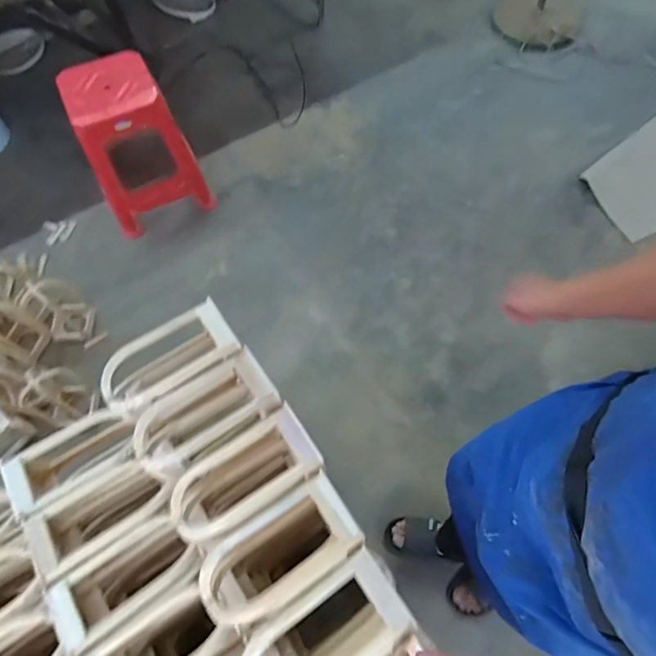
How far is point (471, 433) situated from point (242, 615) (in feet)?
3.12

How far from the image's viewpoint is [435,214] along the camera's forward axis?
5.839ft

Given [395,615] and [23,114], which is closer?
[395,615]

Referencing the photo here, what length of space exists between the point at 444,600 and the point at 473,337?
0.80 m

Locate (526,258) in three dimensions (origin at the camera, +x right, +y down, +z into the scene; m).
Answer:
(0.781, -0.275, 1.791)

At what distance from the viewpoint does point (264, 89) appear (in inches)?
82.70

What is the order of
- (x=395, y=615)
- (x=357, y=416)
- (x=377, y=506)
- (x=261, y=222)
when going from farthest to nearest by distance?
(x=261, y=222) > (x=357, y=416) > (x=377, y=506) > (x=395, y=615)

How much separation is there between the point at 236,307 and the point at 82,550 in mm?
1009

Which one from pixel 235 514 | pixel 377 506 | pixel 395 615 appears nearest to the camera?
pixel 395 615

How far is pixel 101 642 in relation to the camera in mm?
741

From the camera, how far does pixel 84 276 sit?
1.79m

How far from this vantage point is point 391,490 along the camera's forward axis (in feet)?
4.46

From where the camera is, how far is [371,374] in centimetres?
153.1

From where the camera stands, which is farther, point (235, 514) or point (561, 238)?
point (561, 238)

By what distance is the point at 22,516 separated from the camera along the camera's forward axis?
0.82 m

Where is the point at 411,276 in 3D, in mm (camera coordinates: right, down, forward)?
(304, -185, 1646)

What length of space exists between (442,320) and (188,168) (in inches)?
40.63

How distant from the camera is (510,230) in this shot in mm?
1750

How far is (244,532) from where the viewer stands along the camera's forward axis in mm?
706

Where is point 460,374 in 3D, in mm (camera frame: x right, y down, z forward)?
(441, 154, 1518)

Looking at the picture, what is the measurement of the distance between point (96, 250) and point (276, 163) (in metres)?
0.79

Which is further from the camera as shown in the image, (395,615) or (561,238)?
(561,238)

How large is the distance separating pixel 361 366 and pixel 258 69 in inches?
57.56
